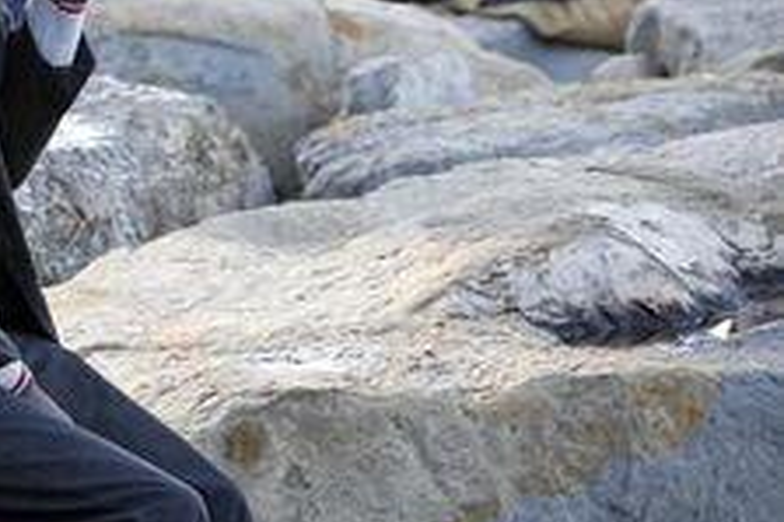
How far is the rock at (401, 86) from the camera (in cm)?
1410.1
